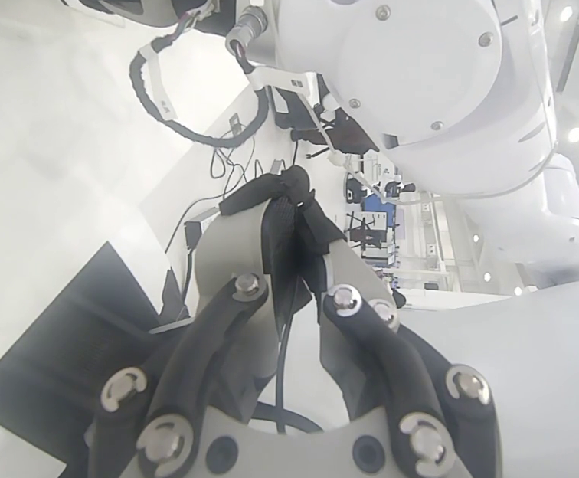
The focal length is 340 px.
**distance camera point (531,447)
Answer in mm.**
Roughly 354 mm

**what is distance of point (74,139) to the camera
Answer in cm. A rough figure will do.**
Roughly 27 cm

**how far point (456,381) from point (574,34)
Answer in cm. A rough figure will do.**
Roughly 657 cm

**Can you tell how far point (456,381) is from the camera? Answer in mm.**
Roughly 75 mm

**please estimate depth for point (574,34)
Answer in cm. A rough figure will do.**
Roughly 440 cm

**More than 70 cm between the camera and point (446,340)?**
No

